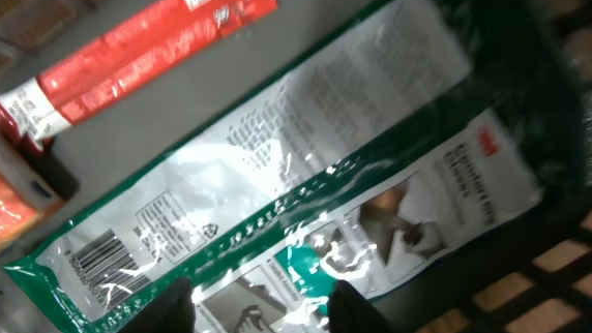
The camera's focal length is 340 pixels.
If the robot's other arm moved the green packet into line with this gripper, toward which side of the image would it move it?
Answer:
Left
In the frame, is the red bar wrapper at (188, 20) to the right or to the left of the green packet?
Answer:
Left
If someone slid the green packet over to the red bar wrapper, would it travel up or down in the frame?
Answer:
Up
